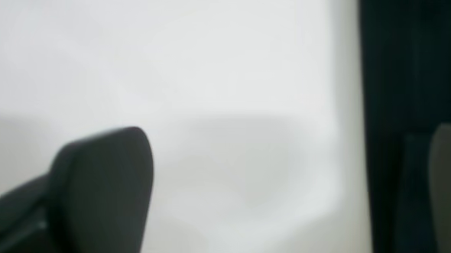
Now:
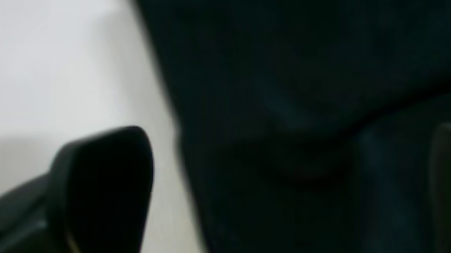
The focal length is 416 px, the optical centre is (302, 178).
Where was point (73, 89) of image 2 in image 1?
[273, 210]
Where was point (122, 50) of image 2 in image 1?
[336, 188]
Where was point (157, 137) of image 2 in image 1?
out of view
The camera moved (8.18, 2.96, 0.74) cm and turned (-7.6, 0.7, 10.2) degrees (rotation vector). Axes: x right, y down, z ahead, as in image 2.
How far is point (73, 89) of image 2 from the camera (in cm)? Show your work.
Same point in image 1: (273, 210)
Lens distortion: small
Corrected for the turn = (273, 210) rotated by (7.6, -0.7, -10.2) degrees = (269, 160)
Parallax in x = 269 - 73 = 196 px
Pixels from centre = 269 - 302 = -33 px
Depth = (focal length · move right - pixels from centre · move ahead) / parallax = (416 · 8.18 - (-33) · 0.74) / 196 = (3402.88 - (-24.42)) / 196 = 3427.3 / 196 = 17.5 cm
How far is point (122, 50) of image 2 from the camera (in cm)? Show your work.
Same point in image 1: (336, 188)
Lens distortion: small
Corrected for the turn = (336, 188) rotated by (7.6, -0.7, -10.2) degrees = (327, 127)
Parallax in x = 327 - 122 = 205 px
Pixels from centre = 327 - 302 = 25 px
Depth = (focal length · move right - pixels from centre · move ahead) / parallax = (416 · 8.18 - 25 · 0.74) / 205 = (3402.88 - 18.5) / 205 = 3384.38 / 205 = 16.5 cm
